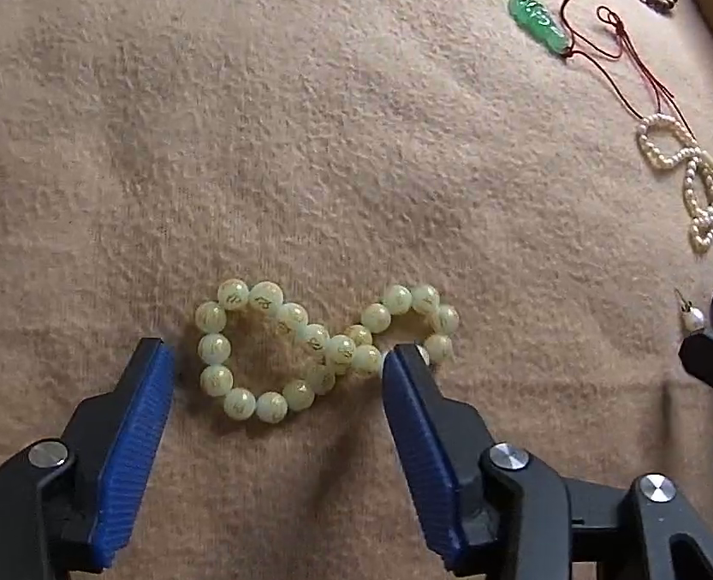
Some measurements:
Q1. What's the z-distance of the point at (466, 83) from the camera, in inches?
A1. Roughly 6.6 in.

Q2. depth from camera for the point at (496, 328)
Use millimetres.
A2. 152 mm or so.

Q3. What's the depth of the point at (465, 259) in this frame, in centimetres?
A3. Estimated at 15.3 cm.

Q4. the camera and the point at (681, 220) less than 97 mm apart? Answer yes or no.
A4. No

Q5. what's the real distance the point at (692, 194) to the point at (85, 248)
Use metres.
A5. 0.237 m

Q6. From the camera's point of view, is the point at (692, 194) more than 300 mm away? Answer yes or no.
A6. No

